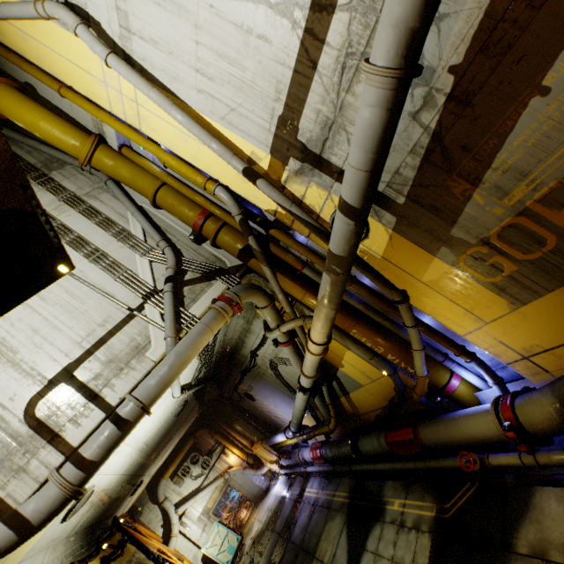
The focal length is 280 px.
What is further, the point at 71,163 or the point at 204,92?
the point at 71,163

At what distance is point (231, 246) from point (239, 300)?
166cm

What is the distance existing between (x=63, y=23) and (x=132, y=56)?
6.55ft

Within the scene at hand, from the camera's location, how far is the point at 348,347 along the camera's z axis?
8.60 metres

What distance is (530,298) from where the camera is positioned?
489 centimetres

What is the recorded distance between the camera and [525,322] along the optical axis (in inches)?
206

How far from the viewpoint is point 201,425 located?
71.2ft

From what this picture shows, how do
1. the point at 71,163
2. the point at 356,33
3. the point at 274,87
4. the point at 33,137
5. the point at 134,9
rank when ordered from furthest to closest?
the point at 33,137
the point at 71,163
the point at 134,9
the point at 274,87
the point at 356,33

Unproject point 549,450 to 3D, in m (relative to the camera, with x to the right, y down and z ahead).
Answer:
(4.65, 2.93, 4.90)

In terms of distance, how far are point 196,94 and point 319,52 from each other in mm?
2727

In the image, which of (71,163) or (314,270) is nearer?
(314,270)

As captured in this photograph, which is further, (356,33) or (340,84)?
(340,84)

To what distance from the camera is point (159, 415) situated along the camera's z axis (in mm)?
9555

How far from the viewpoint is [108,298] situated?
6770 mm

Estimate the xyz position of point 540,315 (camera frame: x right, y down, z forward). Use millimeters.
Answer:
(4590, 602, 5004)

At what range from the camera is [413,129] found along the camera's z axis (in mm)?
4160

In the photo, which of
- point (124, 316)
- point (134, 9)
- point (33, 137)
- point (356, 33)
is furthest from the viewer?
point (33, 137)

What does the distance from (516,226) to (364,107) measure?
3.07 m

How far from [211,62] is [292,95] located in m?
1.66

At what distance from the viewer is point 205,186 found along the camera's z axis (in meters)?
6.58

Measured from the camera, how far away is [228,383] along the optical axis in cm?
1766

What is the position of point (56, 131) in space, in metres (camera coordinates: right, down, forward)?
(-5.72, -3.82, 7.16)

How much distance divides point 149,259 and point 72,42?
5068 mm
